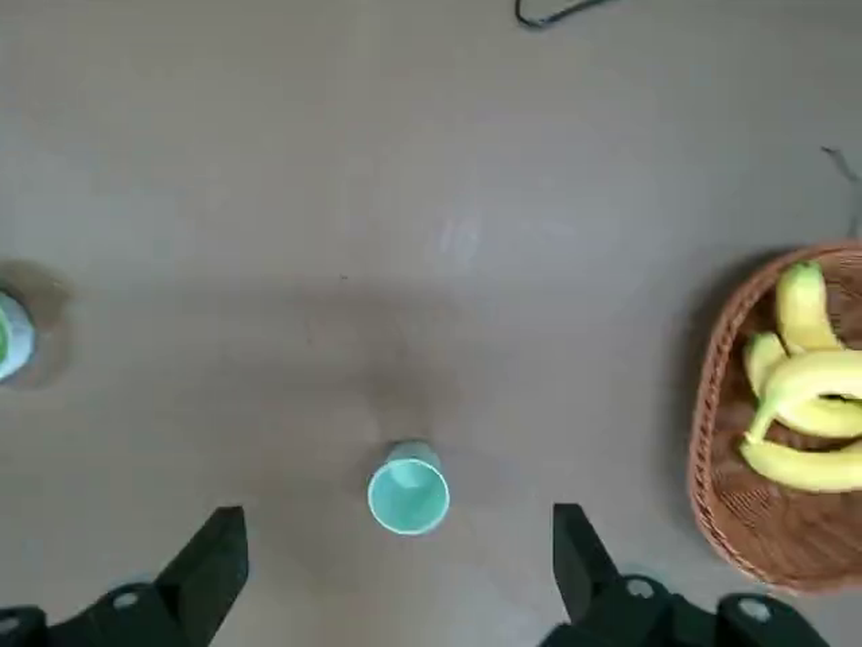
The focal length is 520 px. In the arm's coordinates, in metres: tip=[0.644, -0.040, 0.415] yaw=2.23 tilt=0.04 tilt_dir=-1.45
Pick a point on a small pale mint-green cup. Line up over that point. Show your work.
Small pale mint-green cup: pixel (408, 488)
Spot straight below the gripper: (439, 339)
Offset right in the image ≈ -0.035 m
Offset up in the image ≈ -0.160 m
Image right, in the arm's axes = (cos(yaw), sin(yaw)) = (cos(2.23), sin(2.23)) = (-0.612, 0.790)
Image up, in the arm's axes = (-sin(yaw), cos(yaw)) = (-0.790, -0.612)
Move = offset right × image right + offset up × image up = -0.035 × (-0.612, 0.790) + (-0.160) × (-0.790, -0.612) = (0.148, 0.070) m
Goal = tip + move = (0.644, -0.040) + (0.148, 0.070) = (0.792, 0.030) m
Distance to move = √(0.148² + 0.070²) = 0.164 m
Lined up already (within 0.02 m)? 0.164 ≥ 0.02, so no
